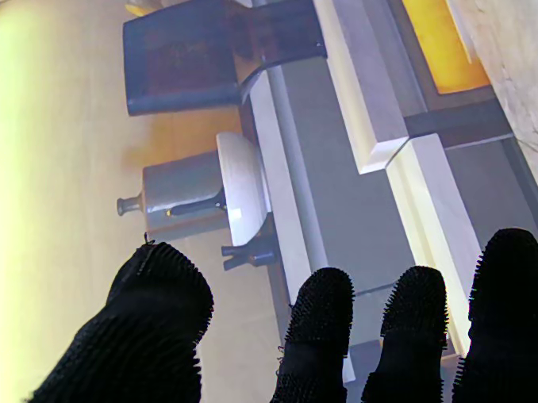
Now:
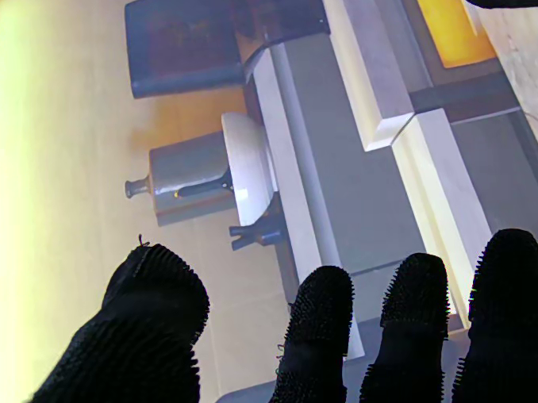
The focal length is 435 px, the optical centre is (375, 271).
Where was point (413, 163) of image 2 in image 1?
[406, 187]
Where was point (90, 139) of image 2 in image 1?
[83, 155]
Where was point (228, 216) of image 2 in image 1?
[221, 235]
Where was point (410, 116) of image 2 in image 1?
[405, 140]
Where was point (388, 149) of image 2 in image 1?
[382, 172]
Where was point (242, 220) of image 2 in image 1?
[234, 240]
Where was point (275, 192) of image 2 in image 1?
[269, 213]
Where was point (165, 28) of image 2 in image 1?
[163, 47]
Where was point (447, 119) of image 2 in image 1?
[441, 144]
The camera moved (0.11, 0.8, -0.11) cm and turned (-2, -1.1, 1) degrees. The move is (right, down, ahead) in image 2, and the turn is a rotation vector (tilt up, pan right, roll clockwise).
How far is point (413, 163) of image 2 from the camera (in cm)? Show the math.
Same point in image 1: (406, 187)
Lens distortion: small
Without the rotation = (406, 187) rotated by (2, 1.1, -1) degrees = (413, 170)
Disparity in y = 170 - 163 = 7 px, too small to triangulate
Estimated depth: about 47.2 cm
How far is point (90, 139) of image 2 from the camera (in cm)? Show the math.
Same point in image 1: (83, 155)
Lens distortion: small
Without the rotation = (83, 155) rotated by (2, 1.1, -1) degrees = (90, 145)
Disparity in y = 145 - 139 = 6 px, too small to triangulate
Estimated depth: about 50.6 cm
